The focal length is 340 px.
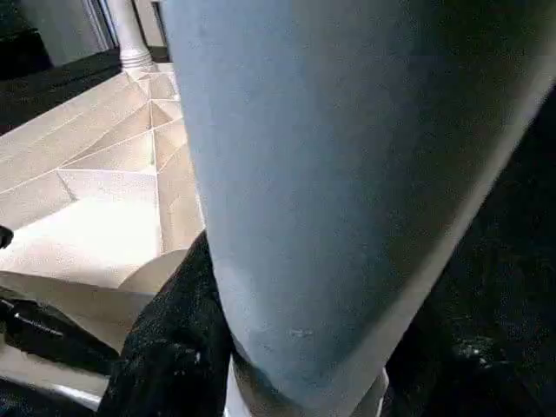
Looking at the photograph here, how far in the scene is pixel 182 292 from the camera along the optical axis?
7.5 centimetres

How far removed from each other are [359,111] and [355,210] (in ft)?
0.04

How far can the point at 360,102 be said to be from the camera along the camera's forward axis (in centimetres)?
3.7

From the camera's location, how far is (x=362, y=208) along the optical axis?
0.04 meters

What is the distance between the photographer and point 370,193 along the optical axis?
0.04m

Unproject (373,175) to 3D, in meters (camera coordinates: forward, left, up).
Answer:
(0.042, -0.011, 0.005)

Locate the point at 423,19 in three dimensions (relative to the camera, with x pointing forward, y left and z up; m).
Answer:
(0.032, -0.013, 0.018)

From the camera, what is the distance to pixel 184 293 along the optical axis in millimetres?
74

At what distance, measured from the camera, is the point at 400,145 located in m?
0.04

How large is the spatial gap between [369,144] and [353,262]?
0.063 feet

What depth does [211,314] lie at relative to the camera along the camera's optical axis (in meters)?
0.07

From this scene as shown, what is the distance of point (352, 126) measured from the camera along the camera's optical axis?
0.04m
